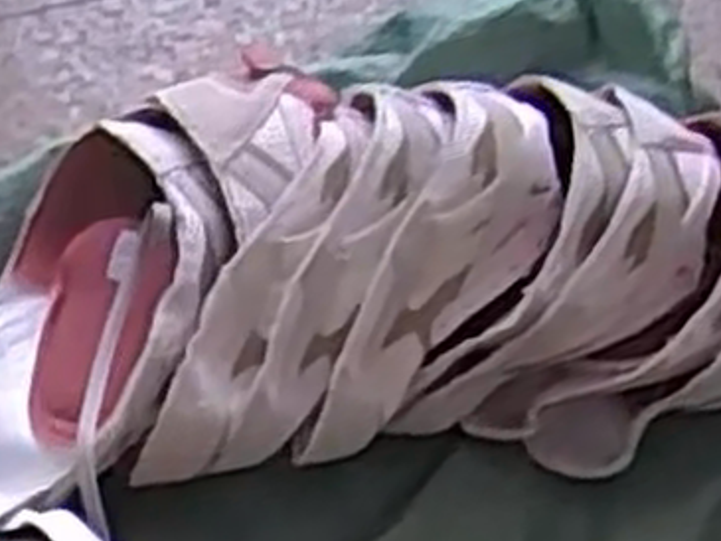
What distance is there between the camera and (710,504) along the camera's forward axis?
75.1cm

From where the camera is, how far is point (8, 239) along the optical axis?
740 millimetres

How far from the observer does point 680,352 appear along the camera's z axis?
0.731m

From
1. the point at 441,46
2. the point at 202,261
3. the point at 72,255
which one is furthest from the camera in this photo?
the point at 441,46

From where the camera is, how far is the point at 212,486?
0.716 metres

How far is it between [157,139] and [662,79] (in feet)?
0.897

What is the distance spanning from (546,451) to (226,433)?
16.8 centimetres

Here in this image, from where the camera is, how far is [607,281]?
70.9 centimetres

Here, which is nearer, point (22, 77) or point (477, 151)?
point (477, 151)

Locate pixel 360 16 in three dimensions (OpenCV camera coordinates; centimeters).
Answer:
(0.0, -14.3, 87.6)

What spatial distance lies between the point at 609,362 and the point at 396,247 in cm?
13.6

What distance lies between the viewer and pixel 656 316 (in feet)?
2.463

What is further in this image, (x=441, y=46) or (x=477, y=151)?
(x=441, y=46)

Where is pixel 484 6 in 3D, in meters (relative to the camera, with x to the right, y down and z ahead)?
(0.065, -0.138, 0.821)

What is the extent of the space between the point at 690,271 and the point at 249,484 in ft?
0.755

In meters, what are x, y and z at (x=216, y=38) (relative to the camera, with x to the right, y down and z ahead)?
(-0.080, -0.129, 0.853)

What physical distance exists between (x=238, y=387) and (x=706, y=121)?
0.276m

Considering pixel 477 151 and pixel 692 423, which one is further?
pixel 692 423

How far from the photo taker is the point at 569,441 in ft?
2.460

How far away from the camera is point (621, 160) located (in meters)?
0.722

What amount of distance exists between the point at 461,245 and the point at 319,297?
0.231 ft

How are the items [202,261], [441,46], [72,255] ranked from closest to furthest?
[202,261] < [72,255] < [441,46]

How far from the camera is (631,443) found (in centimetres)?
75.0
